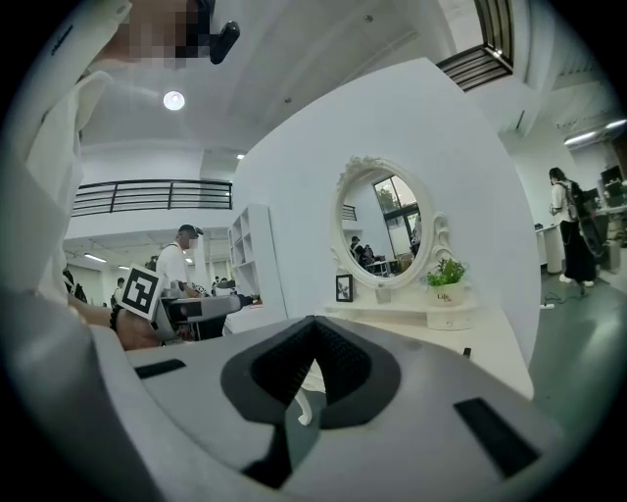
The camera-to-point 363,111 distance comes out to 71.5 centimeters.
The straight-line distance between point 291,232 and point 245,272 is 109.0 centimeters.
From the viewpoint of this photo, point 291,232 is 137.2 centimeters away.
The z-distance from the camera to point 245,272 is 195.7 centimeters.
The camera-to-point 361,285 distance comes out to 79.9 centimeters.
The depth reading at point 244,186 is 267.8 centimeters.
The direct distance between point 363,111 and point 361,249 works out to 87.3 centimeters.
